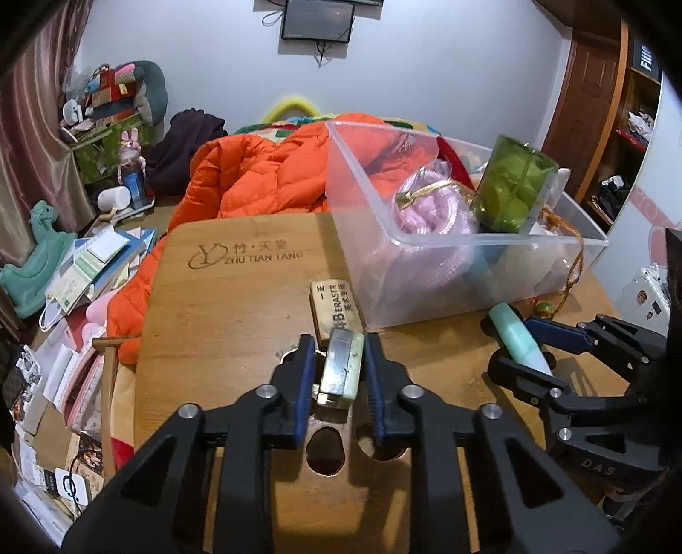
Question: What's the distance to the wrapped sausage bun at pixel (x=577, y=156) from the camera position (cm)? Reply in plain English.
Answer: No wrapped sausage bun in view, so I can't say.

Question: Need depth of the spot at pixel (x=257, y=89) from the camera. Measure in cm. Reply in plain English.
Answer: About 127.0 cm.

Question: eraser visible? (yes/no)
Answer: yes

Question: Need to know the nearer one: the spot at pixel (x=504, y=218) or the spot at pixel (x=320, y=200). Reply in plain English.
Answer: Going with the spot at pixel (x=504, y=218).

